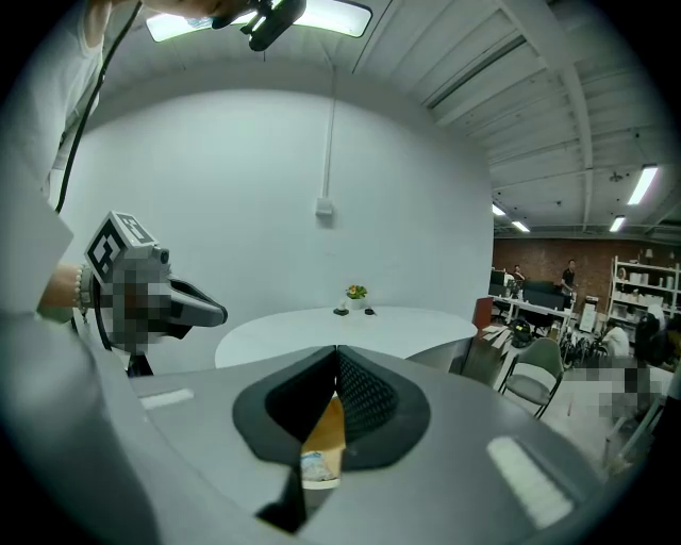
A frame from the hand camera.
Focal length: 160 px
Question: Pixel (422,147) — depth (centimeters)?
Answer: around 104.2 centimeters

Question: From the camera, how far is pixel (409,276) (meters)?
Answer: around 1.077 meters

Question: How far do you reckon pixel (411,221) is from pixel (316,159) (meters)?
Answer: around 0.742 meters

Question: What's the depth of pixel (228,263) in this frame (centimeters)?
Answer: around 76.1 centimeters

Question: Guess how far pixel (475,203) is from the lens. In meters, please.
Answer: around 1.263 meters

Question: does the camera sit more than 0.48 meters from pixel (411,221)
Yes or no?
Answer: yes

